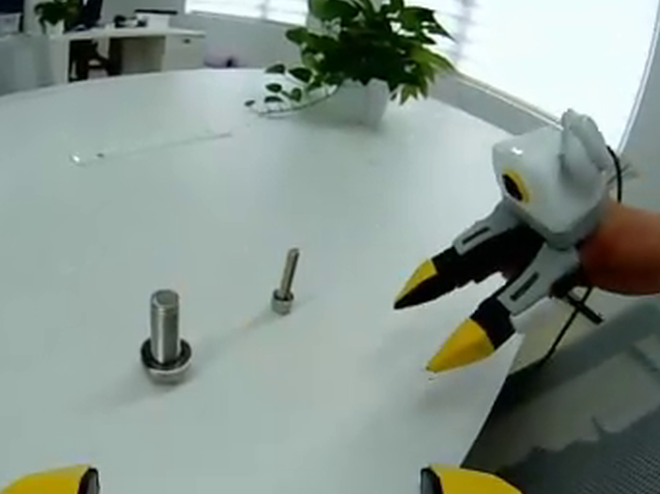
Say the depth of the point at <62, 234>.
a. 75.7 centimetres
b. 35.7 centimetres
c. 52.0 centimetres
b
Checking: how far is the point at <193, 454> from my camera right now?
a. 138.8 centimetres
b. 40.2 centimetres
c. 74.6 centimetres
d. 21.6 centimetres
d
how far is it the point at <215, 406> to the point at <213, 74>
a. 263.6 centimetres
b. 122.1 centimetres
b
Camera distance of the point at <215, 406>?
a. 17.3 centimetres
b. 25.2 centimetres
b
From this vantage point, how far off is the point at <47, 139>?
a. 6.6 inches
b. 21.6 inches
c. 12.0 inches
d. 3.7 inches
b
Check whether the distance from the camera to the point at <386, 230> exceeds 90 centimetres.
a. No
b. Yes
a
